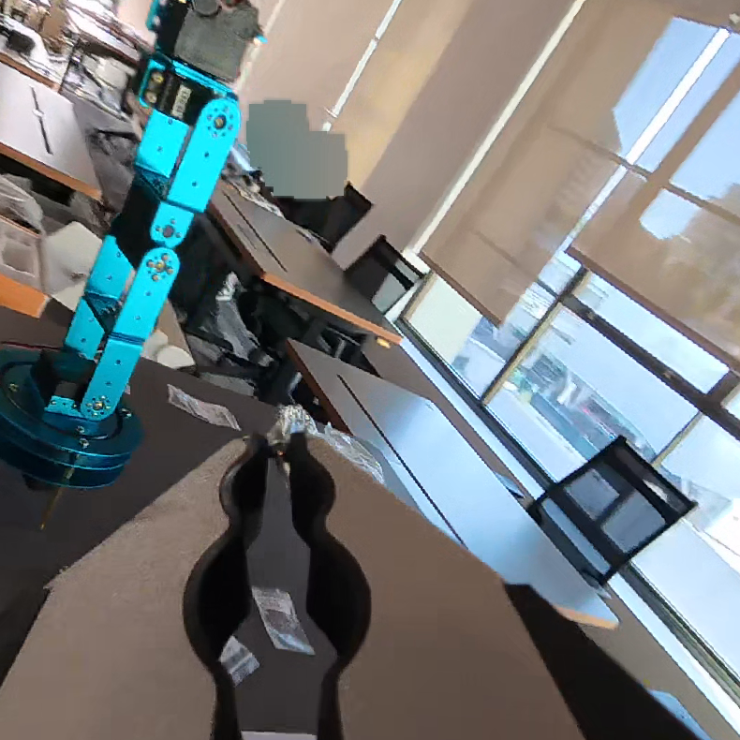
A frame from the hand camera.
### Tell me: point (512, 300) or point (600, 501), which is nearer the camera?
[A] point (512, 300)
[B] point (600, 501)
B

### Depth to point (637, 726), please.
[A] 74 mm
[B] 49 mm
A

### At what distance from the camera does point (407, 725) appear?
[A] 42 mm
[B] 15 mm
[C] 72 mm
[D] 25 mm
C

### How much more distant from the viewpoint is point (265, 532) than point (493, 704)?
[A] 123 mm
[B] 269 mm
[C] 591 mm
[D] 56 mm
C

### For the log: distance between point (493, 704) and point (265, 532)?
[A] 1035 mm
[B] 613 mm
B

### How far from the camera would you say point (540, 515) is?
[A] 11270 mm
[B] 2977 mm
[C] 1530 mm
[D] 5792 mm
B

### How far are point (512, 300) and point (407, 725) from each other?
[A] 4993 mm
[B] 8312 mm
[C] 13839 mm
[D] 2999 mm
A

